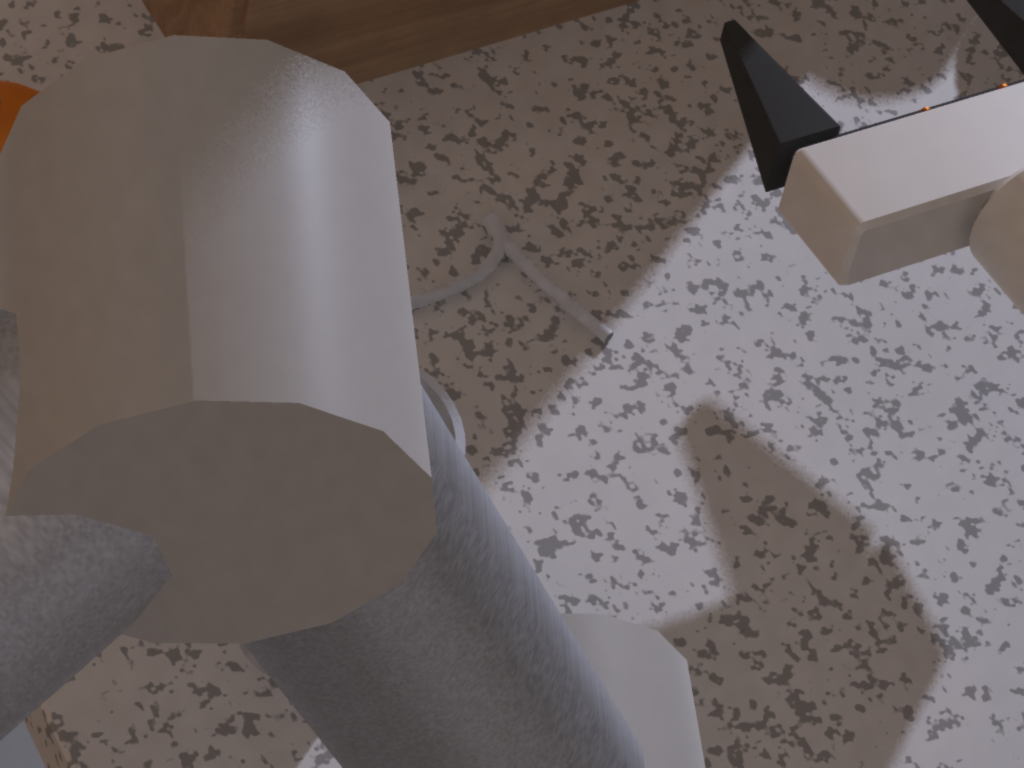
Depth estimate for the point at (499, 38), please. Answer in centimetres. 117.5
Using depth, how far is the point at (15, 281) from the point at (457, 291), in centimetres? 48.1
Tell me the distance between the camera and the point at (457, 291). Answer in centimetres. 109.1
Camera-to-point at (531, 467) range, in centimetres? 105.2
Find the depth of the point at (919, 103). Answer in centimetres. 119.8
